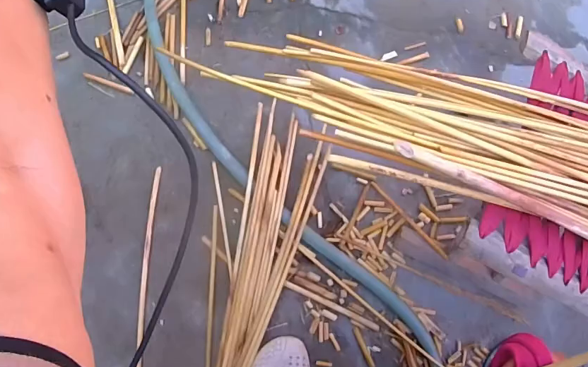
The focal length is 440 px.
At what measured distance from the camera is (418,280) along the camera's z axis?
681 millimetres

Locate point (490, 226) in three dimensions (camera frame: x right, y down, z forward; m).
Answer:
(0.201, 0.047, 0.408)

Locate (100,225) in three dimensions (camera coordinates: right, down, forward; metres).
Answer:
(-0.323, 0.077, 0.684)

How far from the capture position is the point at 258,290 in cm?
66.1

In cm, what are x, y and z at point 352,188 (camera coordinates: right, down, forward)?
(9.4, 0.8, 69.1)

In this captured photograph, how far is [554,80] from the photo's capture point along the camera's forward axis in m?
0.421

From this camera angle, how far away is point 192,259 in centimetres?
67.8

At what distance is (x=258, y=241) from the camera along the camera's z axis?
26.33 inches

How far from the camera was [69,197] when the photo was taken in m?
0.215

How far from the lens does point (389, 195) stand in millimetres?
688

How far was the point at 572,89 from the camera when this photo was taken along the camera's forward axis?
42.0cm

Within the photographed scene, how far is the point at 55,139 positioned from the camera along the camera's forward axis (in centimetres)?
22.4

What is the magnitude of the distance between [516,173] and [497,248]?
0.076 m

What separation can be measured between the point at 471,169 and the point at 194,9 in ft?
1.840
